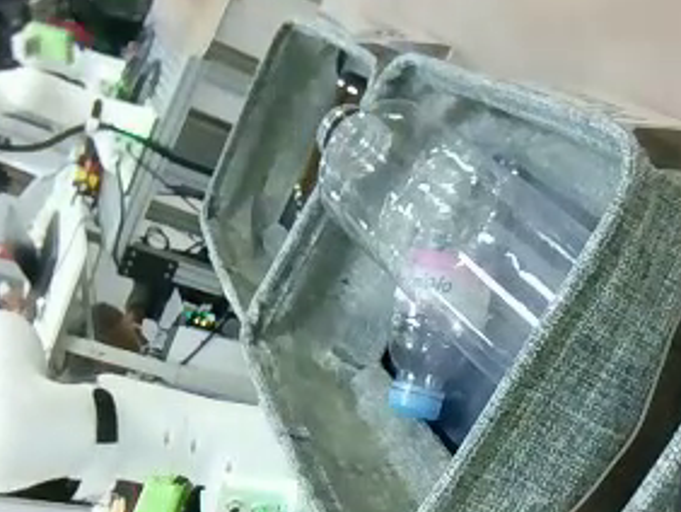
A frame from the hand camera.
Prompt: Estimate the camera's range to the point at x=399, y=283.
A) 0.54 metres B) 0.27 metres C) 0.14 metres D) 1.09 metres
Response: A) 0.54 metres

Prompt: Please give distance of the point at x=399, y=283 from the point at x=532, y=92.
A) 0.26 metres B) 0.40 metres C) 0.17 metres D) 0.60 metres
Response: C) 0.17 metres

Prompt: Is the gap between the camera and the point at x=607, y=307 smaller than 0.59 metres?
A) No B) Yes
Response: B) Yes

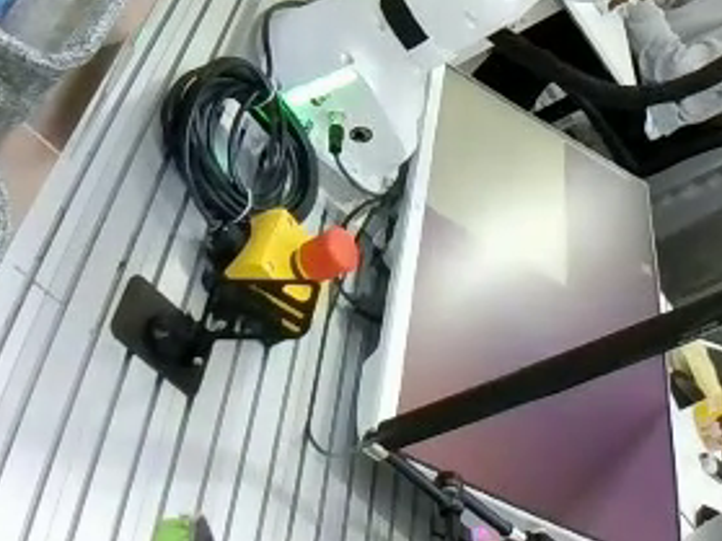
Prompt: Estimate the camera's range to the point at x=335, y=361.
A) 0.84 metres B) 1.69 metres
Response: A) 0.84 metres

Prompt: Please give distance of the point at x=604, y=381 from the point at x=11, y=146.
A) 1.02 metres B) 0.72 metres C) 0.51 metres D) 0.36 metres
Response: B) 0.72 metres

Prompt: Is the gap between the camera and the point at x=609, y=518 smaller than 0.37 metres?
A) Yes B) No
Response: B) No

